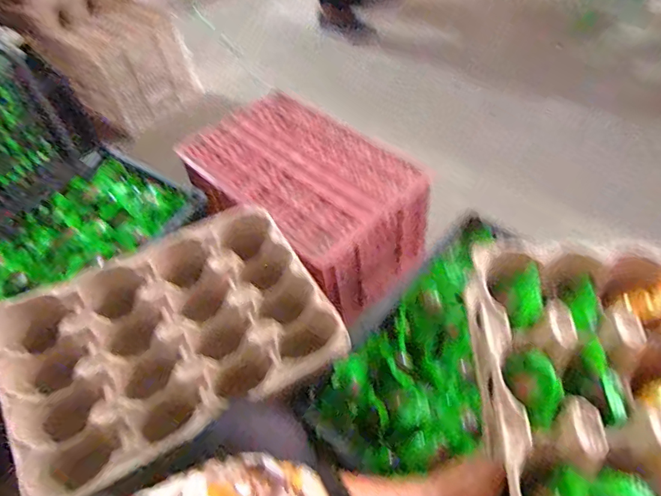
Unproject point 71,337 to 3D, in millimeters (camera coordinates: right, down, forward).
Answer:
(-332, 115, 587)

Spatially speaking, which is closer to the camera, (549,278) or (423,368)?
(549,278)

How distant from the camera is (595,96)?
1.879m

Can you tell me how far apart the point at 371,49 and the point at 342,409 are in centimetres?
164.5

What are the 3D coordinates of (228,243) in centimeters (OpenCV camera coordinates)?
(-15.2, -0.7, 68.2)

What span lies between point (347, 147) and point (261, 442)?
23.21 inches

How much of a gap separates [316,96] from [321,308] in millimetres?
1488

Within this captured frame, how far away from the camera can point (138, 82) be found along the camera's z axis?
131.0 centimetres

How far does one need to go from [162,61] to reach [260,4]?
0.570 m

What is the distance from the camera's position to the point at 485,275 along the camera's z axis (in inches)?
19.17

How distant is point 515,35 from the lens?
1900 millimetres

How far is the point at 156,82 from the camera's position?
133.0 cm

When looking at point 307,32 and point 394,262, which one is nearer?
point 394,262

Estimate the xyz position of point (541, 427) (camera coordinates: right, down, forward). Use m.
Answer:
(0.190, 0.161, 0.410)

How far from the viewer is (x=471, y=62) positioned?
197.8 centimetres

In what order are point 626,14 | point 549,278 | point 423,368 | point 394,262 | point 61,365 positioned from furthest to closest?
point 626,14 → point 394,262 → point 423,368 → point 61,365 → point 549,278

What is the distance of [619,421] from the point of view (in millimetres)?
415

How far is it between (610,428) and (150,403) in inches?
19.41

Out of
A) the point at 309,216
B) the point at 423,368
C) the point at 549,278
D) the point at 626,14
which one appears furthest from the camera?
the point at 626,14

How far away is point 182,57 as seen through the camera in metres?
1.341

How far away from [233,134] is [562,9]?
157.4 cm

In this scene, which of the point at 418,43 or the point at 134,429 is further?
the point at 418,43

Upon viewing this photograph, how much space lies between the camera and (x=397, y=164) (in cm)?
88.7
